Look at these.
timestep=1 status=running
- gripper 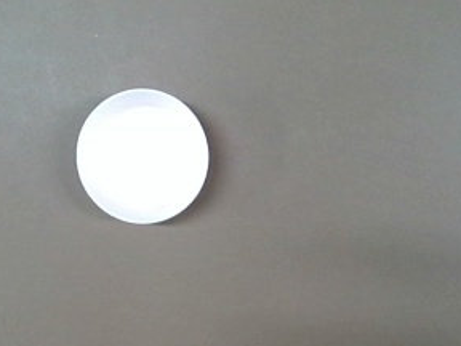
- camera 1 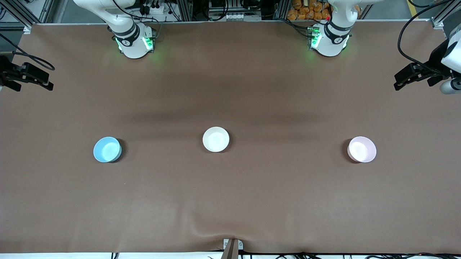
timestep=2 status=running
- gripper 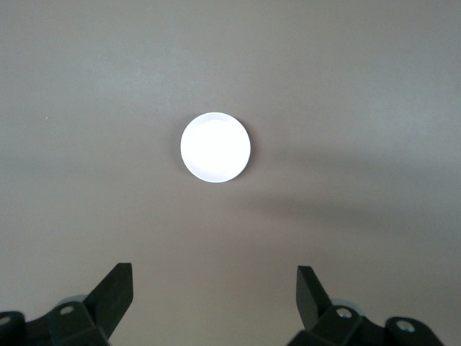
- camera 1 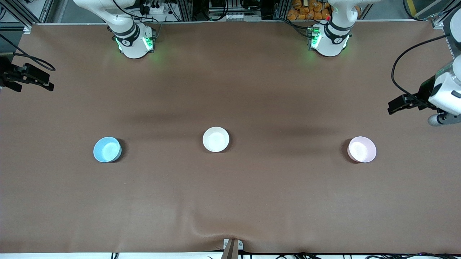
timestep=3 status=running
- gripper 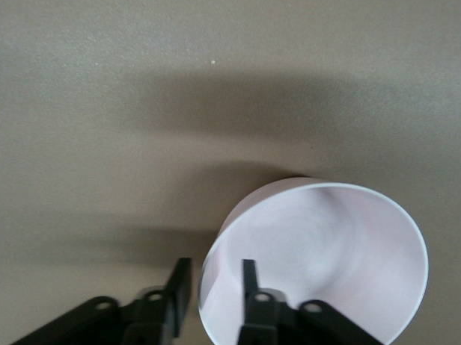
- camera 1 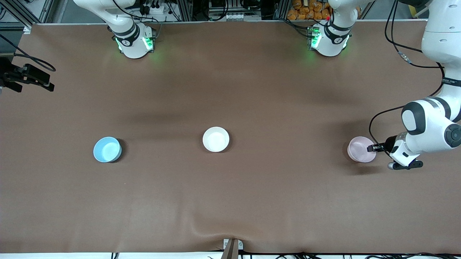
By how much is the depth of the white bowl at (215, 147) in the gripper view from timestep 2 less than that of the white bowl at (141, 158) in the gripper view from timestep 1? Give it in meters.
0.084 m.
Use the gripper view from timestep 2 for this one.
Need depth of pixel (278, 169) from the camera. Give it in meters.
0.524 m.
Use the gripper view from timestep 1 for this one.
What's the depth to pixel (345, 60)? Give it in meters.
0.603 m.
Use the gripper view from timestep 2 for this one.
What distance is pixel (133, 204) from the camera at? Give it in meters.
0.551 m.
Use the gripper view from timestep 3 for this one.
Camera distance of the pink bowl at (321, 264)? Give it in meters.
0.189 m.
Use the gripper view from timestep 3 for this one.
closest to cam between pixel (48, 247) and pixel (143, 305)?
Pixel (143, 305).
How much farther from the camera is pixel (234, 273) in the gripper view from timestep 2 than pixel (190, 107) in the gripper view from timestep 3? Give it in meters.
0.408 m.
